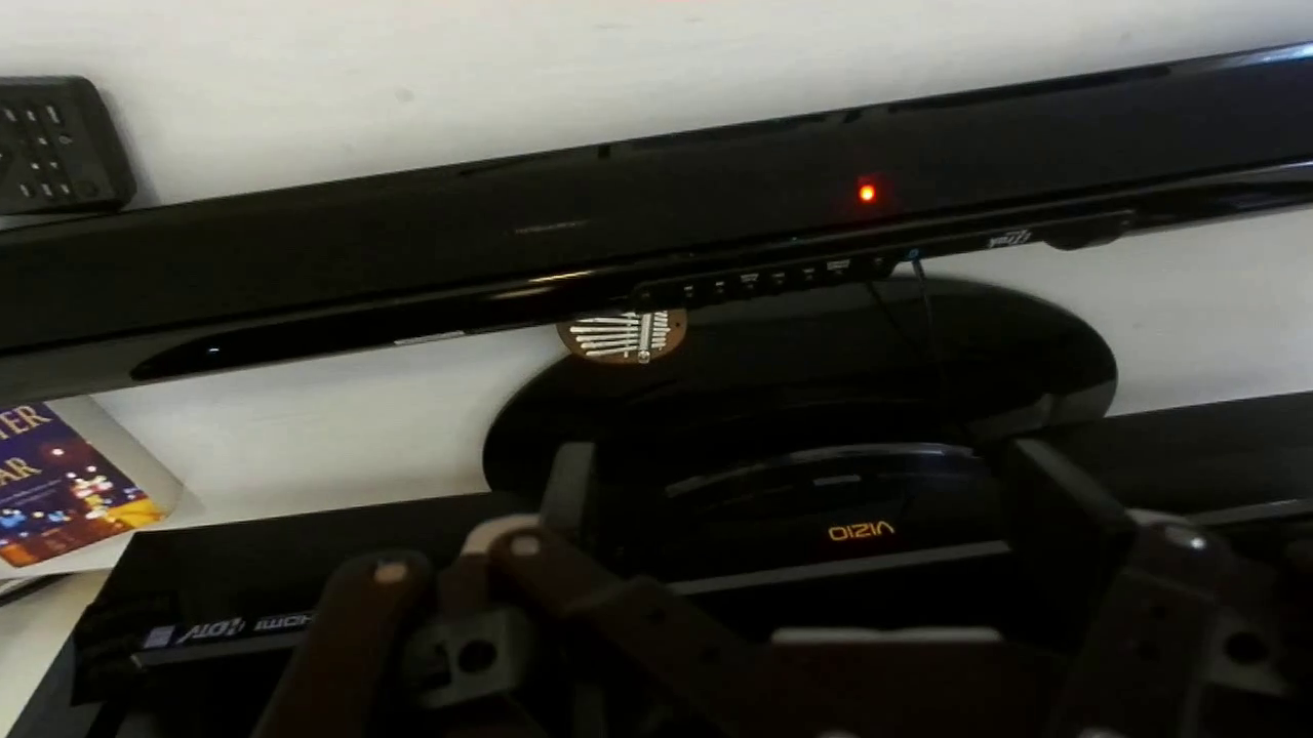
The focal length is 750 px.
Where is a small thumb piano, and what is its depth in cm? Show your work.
Pixel: (621, 339)
Edge pixels: (564, 342), (684, 335)
Span in pixels = √((684 − 564)² + (342 − 335)²) = 120 px
Real span ≈ 6.3 cm
Distance from the camera = focal length × real span / span in pixels = 750 × 6.3 / 120 = 39.4 cm
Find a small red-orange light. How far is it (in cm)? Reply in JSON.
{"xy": [867, 192], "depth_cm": 31.6}
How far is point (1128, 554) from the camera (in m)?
0.115
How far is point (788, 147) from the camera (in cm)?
32.2
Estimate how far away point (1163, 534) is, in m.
0.117
